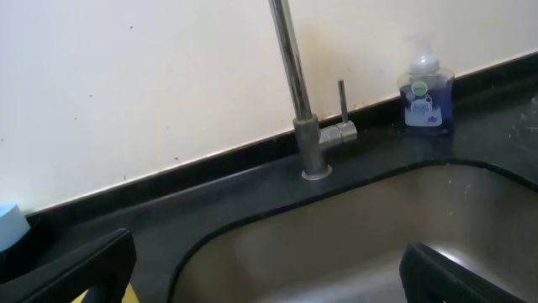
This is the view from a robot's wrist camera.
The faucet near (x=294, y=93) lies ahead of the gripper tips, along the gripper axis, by 0.30 m.
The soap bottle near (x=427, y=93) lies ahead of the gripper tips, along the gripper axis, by 0.34 m.
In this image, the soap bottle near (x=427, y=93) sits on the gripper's right.
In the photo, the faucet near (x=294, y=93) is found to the right of the gripper.
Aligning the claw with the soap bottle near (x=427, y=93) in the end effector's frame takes 0.23 m to the right and 0.04 m down.
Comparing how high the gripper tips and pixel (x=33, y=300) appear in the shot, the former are higher.
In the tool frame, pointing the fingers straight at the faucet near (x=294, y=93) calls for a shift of 0.03 m to the right and 0.03 m down.
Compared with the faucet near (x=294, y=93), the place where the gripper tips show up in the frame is lower.
